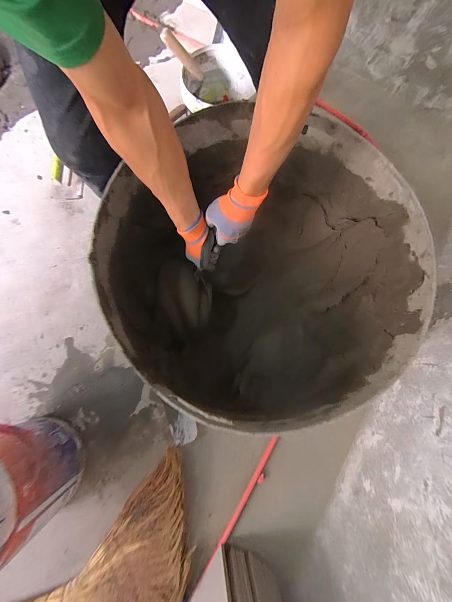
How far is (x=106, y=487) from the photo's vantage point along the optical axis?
2.323 feet

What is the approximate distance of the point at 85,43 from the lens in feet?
0.69

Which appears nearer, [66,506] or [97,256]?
[97,256]

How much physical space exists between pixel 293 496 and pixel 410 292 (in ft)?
2.09

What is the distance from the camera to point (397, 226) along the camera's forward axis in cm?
49.3

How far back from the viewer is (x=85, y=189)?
3.003 feet

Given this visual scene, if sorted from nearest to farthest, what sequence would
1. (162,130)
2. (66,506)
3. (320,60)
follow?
(320,60)
(162,130)
(66,506)

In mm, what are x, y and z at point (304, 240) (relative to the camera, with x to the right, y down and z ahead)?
(219, -168, 692)

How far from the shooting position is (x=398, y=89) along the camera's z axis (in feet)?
3.24

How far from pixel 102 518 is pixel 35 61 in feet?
3.25

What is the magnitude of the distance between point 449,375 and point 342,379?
0.31 metres

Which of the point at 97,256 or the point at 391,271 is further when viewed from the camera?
the point at 391,271

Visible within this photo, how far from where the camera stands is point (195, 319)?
2.071 ft

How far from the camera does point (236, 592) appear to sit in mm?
546

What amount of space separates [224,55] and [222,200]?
2.269 ft

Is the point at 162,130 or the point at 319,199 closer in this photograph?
the point at 162,130

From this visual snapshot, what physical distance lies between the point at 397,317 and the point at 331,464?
53.2 centimetres

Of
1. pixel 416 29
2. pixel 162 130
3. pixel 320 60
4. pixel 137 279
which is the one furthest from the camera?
pixel 416 29

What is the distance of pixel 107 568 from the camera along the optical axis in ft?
2.06

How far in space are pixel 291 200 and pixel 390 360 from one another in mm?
458

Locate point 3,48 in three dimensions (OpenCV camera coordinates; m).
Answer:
(-0.846, -0.963, 0.976)

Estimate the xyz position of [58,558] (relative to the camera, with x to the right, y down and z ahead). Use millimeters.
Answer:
(-435, 673, 660)

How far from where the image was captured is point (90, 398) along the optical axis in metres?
0.77
